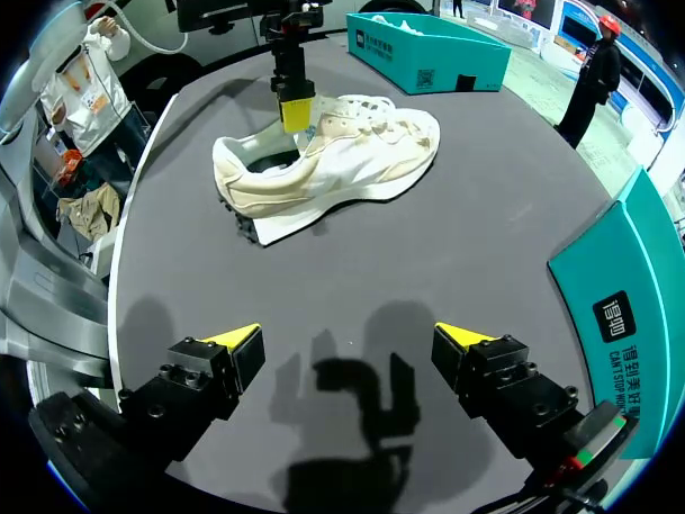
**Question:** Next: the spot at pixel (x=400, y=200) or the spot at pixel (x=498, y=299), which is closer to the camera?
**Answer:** spot at pixel (x=498, y=299)

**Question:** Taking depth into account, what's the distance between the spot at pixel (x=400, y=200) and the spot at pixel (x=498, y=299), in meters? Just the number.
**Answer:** 0.165

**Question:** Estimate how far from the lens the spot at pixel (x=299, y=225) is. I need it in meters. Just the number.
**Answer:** 0.266

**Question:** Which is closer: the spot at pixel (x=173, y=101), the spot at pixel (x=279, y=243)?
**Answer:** spot at pixel (x=279, y=243)

